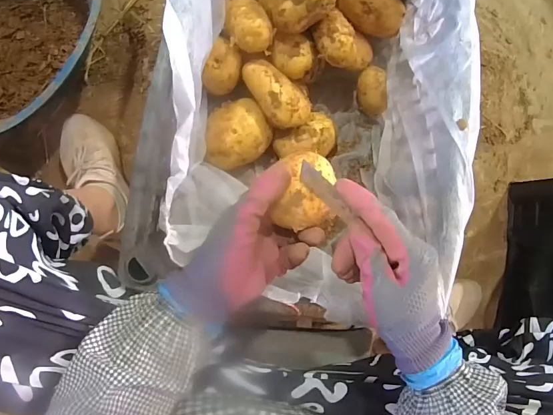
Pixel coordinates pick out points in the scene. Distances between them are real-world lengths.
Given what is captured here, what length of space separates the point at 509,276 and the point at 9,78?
0.96m

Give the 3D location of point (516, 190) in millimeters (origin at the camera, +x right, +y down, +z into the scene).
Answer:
(469, -37, 703)

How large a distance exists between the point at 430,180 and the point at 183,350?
324 mm

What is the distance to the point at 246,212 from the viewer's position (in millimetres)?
312

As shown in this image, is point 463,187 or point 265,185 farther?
point 463,187

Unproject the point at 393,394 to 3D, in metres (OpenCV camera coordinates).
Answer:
(0.116, 0.180, 0.360)

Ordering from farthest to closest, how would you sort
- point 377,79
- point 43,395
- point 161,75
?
point 377,79 → point 161,75 → point 43,395

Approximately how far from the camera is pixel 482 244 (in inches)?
28.12

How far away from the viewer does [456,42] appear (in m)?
0.41

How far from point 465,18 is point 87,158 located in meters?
0.55

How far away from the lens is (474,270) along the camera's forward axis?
2.329ft

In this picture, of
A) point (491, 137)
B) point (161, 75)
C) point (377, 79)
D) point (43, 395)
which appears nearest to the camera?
point (43, 395)

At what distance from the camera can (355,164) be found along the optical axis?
0.66 meters

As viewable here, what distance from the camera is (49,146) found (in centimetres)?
64.3

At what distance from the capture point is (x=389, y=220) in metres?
0.30

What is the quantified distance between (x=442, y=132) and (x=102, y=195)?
0.44 m

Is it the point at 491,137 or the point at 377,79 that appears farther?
the point at 491,137

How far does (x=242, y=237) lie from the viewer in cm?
31.9

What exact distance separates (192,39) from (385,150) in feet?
1.03

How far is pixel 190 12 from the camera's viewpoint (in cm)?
38.6

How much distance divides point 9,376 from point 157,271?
17.5cm

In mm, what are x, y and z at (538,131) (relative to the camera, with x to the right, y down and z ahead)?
(559, -166, 737)

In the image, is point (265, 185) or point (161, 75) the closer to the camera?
point (265, 185)
